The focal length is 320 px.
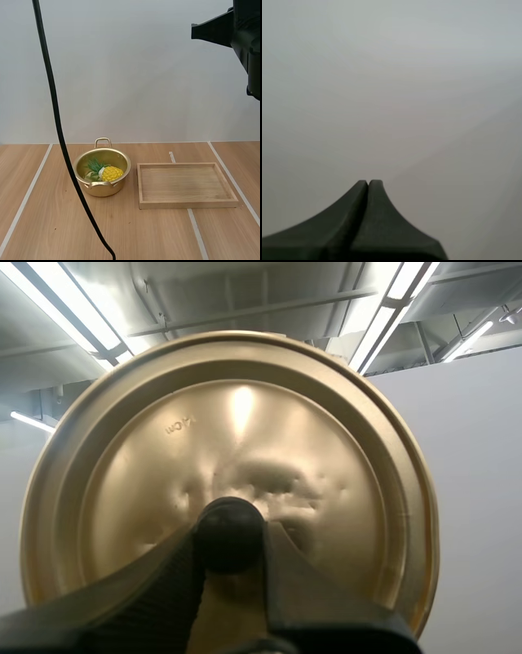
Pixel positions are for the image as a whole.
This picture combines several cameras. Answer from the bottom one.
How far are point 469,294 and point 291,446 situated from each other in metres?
3.014

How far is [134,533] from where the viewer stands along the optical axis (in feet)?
0.476

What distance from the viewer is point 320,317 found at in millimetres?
2374

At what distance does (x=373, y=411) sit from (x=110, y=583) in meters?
0.127

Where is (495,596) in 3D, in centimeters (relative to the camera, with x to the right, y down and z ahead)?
(25.4, 15.5, 35.0)

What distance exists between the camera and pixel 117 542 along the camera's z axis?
14.4 centimetres

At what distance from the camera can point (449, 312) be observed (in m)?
2.627

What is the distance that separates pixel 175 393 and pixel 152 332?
229.5 centimetres

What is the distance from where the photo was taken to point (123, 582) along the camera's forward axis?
0.248ft

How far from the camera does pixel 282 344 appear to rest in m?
0.152

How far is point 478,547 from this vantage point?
36.1 centimetres

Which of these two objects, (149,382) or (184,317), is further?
(184,317)

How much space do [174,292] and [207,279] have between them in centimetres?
21.1

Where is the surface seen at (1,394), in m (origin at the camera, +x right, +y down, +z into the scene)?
(-2.237, -0.526, 2.647)

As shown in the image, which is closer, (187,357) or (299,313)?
(187,357)

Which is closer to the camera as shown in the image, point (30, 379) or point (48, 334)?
point (48, 334)

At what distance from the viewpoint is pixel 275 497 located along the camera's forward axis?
14.9cm
